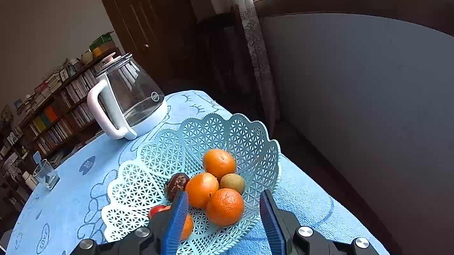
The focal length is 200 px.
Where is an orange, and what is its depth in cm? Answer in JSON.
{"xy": [224, 208], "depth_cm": 17.7}
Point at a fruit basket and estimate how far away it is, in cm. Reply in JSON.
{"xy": [173, 152], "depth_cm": 29.0}
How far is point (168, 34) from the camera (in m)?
1.65
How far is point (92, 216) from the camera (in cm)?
27.0
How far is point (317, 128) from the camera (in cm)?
90.4
